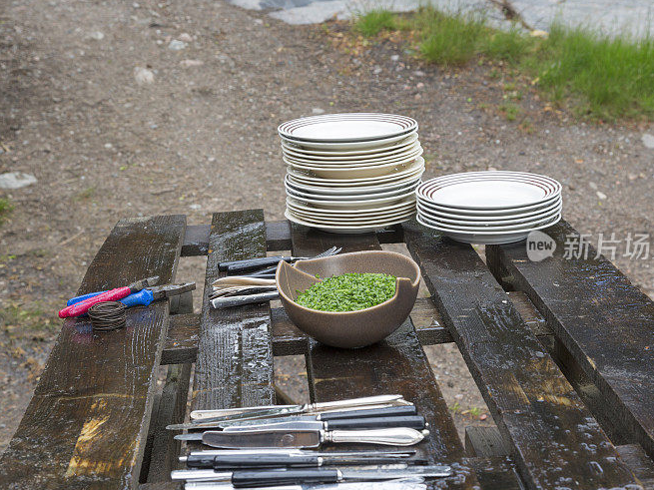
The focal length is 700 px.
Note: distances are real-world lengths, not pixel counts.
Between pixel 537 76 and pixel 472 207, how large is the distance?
3.46 m

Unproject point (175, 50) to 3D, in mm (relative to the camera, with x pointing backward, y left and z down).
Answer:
(-5258, 1134, -1456)

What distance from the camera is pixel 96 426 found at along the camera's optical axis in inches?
44.9

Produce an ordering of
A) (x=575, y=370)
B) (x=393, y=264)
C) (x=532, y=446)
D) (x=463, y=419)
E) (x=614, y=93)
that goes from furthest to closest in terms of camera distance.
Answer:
(x=614, y=93) → (x=463, y=419) → (x=575, y=370) → (x=393, y=264) → (x=532, y=446)

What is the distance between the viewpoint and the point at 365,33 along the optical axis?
210 inches

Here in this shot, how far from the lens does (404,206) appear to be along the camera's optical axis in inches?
75.1

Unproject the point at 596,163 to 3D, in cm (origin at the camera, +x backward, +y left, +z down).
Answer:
(-426, -166, -51)

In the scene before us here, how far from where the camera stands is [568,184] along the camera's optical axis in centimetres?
416

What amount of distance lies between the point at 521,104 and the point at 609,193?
94cm

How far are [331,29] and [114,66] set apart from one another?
66.5 inches

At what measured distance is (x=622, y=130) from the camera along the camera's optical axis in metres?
4.42

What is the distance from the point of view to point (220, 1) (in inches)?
232

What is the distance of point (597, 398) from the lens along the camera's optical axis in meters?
1.60

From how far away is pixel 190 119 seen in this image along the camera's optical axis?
4759 mm

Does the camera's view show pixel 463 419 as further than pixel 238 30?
No

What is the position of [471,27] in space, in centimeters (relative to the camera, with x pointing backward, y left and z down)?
(-500, -104, -157)

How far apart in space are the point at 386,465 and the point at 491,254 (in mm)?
1048

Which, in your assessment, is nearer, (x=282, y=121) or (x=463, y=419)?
(x=463, y=419)

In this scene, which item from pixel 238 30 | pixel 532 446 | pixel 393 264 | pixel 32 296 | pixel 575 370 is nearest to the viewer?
pixel 532 446

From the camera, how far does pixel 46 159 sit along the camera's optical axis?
430cm

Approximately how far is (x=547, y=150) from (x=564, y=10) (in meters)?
1.68

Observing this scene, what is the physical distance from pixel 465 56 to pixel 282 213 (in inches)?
75.3

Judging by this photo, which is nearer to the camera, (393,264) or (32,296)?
(393,264)
